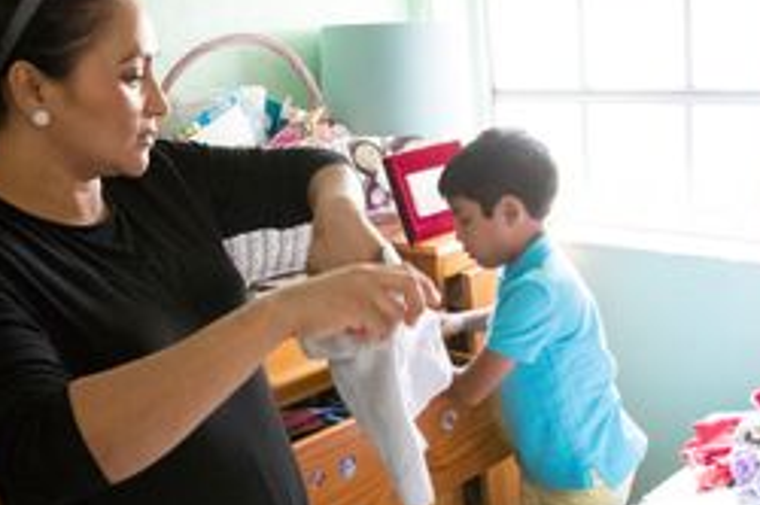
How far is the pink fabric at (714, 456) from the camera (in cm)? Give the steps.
Opposite edges: (719, 413), (704, 490)
Actual size ≈ 15.8 cm
Size in pixels = √((719 − 704)² + (490 − 413)²) = 78 px
Focal length ≈ 1060 px
Depth = focal length × actual size ÷ size in pixels = 1060 × 15.8 ÷ 78 = 214.7 cm
